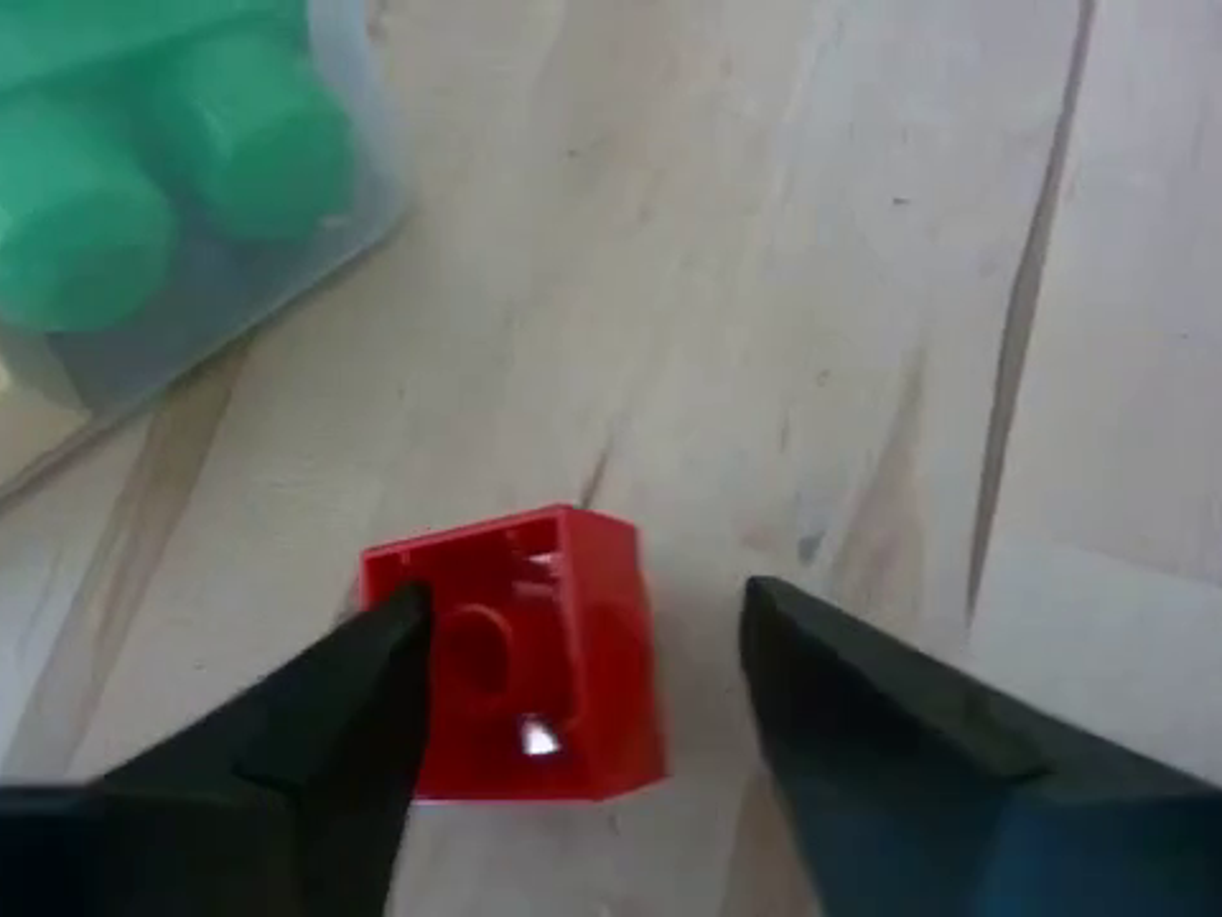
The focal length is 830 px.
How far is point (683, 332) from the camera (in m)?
0.131
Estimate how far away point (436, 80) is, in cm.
15.1
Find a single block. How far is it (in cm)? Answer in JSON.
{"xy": [518, 653], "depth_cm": 9.7}
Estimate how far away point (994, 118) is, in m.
0.134
